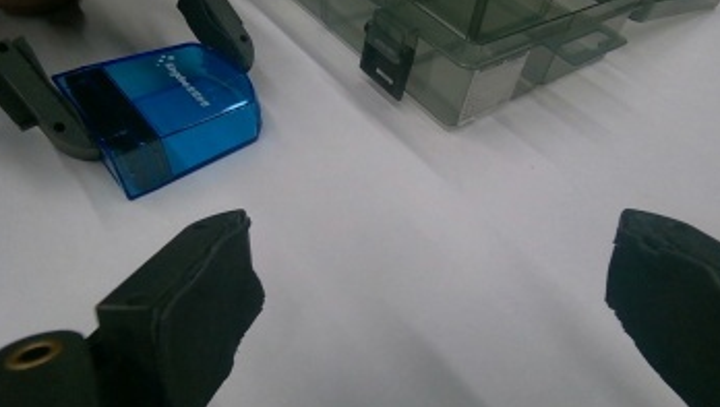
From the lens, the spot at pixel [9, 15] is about 8.6 inches away.
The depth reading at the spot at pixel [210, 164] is 6.7 inches.
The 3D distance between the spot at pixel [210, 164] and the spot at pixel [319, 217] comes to 1.9 inches.
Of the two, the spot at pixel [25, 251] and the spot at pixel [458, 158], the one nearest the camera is the spot at pixel [25, 251].
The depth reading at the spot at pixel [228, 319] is 3.2 inches.
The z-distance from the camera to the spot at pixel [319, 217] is 6.2 inches.
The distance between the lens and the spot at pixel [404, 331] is 5.3 inches.
